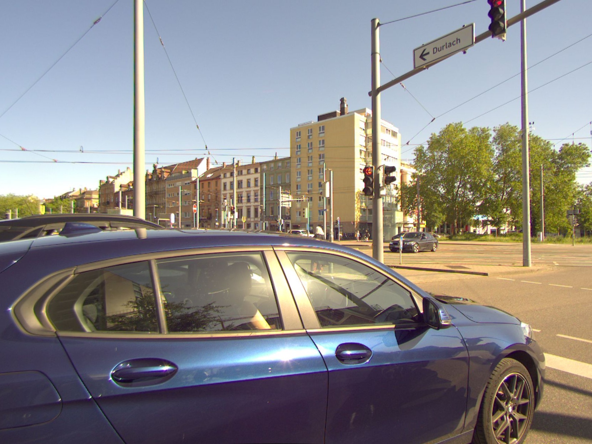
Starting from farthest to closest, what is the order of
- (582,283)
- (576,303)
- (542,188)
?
(542,188)
(582,283)
(576,303)

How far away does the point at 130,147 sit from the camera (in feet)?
27.5

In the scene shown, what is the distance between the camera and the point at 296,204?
76.9 meters

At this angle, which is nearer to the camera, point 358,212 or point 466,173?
point 466,173

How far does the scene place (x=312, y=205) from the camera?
74.2 m

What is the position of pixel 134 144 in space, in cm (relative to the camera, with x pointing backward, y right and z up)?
(-833, -378, 174)

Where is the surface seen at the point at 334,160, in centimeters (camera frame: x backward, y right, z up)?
(-7112, 737, 1145)

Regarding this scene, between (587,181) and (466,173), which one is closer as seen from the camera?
(466,173)

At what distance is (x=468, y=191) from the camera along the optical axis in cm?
7678

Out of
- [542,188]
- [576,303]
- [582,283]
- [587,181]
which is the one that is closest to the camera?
[576,303]

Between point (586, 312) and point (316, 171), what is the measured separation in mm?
68025

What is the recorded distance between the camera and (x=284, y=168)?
79231 mm

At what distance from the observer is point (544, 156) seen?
71009 millimetres

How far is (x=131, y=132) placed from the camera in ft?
27.0

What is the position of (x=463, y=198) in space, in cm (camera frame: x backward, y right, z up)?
(-6405, 2857, 393)

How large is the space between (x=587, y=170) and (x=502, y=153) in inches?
1702

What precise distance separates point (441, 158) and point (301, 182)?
2670 centimetres

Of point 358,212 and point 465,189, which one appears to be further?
point 465,189

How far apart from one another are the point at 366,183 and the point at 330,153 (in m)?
62.5

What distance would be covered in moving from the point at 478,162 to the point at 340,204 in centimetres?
2384

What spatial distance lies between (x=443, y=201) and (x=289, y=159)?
1314 inches

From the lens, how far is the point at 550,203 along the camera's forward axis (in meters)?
64.8

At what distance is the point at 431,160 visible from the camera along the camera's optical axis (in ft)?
243
